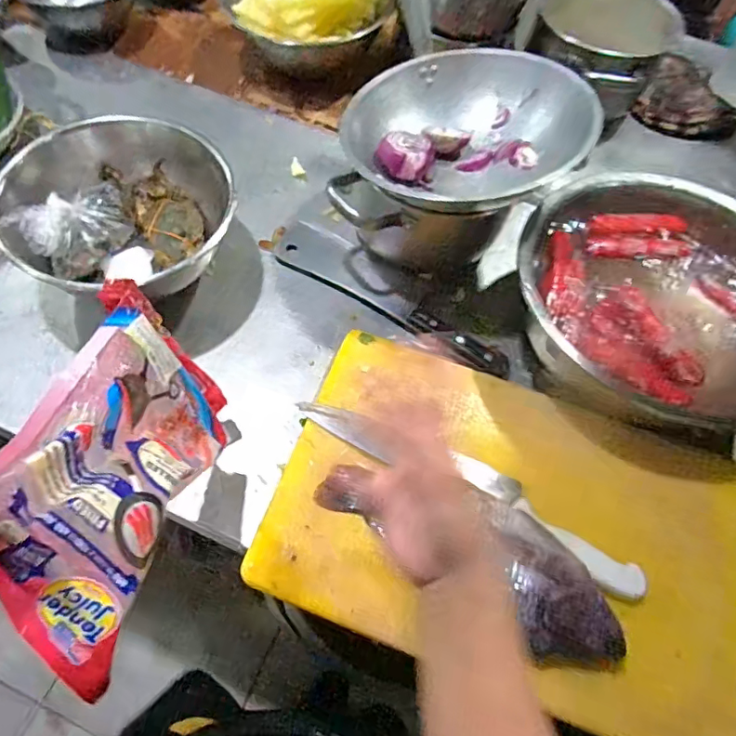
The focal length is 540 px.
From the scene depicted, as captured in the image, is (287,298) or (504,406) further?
(287,298)

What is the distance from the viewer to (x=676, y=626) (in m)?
0.51

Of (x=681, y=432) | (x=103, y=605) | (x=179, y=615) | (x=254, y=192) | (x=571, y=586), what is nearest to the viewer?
(x=103, y=605)

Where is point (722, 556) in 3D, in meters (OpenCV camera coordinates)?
(0.334, 0.181, 0.526)

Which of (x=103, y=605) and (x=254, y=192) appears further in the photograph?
(x=254, y=192)

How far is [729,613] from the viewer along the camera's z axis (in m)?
0.50

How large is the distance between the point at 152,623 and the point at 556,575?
1.06 metres

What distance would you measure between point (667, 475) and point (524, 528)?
0.19 metres

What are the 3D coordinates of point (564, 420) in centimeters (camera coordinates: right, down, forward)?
(20.8, 5.9, 59.1)

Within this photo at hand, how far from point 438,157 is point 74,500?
557 millimetres

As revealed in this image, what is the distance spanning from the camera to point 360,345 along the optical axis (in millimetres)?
604

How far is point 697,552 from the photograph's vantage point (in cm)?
52.9

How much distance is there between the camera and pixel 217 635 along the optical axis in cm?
118.6

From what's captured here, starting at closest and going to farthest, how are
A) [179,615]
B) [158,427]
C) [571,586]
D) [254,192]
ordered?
[158,427] < [571,586] < [254,192] < [179,615]

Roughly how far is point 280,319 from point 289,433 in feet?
0.49

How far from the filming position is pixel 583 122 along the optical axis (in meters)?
0.60

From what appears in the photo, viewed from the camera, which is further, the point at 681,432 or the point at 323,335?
the point at 323,335

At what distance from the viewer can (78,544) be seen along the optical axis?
29.0 cm

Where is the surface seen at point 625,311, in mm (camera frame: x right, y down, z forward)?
(268, -56, 594)

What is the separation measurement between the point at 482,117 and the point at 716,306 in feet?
1.12

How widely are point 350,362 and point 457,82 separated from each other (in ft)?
1.22

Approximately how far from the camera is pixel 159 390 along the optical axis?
396 mm

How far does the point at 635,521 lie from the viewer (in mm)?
558
